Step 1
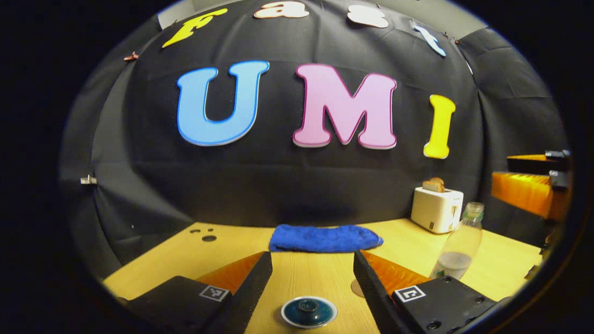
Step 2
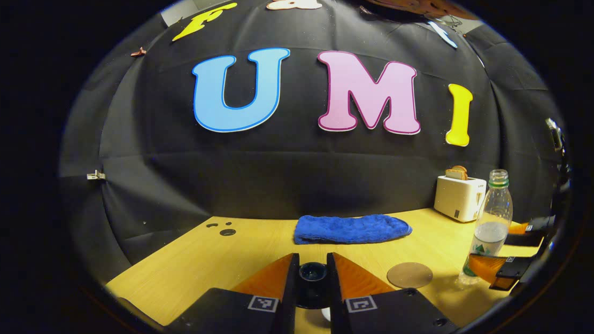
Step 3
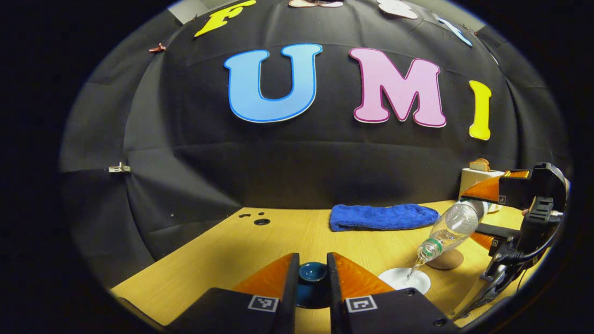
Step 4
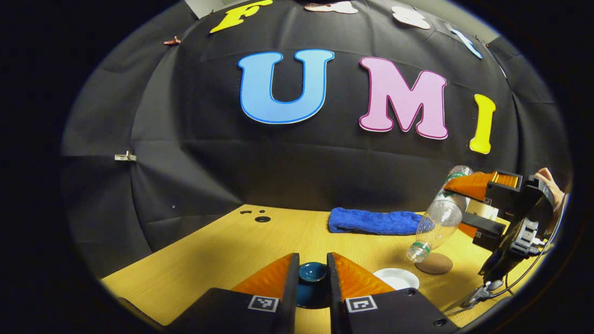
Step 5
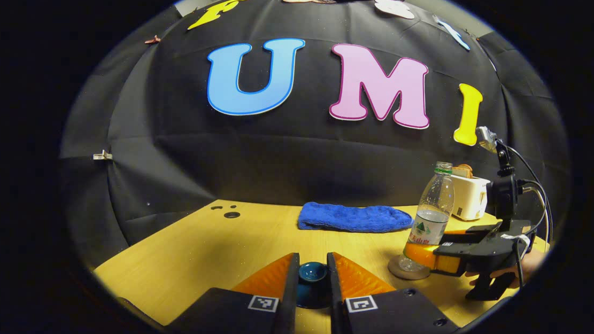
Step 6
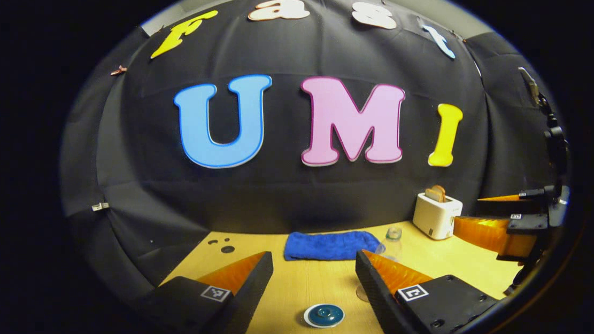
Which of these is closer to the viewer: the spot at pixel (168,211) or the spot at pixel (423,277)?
The spot at pixel (423,277).
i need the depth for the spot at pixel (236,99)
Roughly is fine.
About 43 cm.
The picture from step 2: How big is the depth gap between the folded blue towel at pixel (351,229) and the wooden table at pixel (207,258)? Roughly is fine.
About 13 cm.
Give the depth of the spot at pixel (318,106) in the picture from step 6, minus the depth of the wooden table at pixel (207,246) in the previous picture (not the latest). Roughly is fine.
14 cm.
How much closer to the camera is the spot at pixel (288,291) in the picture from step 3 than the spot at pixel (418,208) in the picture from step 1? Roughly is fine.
44 cm.
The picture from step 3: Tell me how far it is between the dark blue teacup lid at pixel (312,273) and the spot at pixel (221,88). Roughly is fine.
About 59 cm.
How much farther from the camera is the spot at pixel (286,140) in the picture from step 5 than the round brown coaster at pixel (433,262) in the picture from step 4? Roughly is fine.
27 cm.
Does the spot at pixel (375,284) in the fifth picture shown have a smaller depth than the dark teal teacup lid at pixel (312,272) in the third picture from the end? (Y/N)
Y.
